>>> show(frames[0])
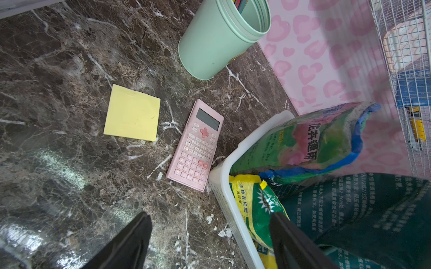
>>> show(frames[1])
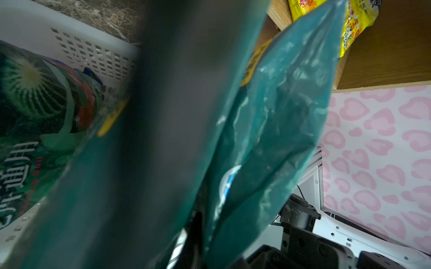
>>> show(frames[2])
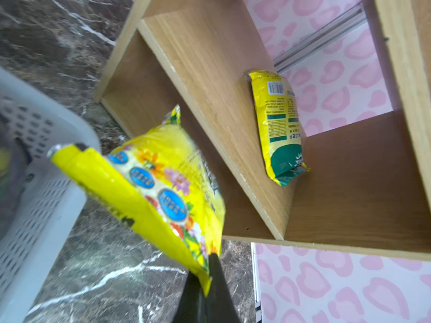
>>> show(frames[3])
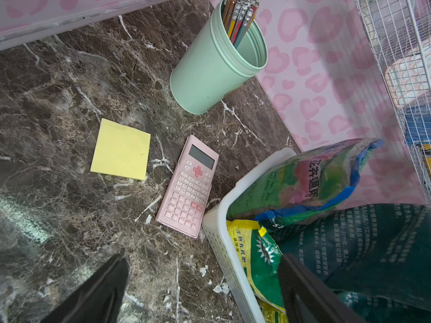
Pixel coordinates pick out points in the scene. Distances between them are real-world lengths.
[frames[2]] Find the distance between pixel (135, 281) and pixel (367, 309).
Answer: 0.476 meters.
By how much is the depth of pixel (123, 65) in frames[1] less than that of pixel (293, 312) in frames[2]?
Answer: 0.266 meters.
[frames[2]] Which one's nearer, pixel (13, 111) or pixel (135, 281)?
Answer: Pixel (13, 111).
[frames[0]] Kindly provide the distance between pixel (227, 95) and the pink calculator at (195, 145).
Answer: 0.167 meters.
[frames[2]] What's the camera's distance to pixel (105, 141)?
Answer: 0.280 meters.
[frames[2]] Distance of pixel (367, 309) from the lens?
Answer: 0.403 meters.
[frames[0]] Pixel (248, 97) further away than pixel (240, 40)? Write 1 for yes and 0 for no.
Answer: 1
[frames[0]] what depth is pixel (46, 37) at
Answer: 0.208 meters.
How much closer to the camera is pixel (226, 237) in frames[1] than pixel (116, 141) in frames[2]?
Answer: 0.224 meters.
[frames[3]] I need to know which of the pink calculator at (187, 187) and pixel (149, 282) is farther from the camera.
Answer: The pink calculator at (187, 187).
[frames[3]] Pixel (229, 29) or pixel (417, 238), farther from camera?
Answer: Pixel (229, 29).
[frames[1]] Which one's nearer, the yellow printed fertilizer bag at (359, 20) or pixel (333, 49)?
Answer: Pixel (333, 49).
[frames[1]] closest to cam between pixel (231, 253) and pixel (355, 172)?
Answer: Pixel (231, 253).
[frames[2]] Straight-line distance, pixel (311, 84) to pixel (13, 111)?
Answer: 0.631 meters.
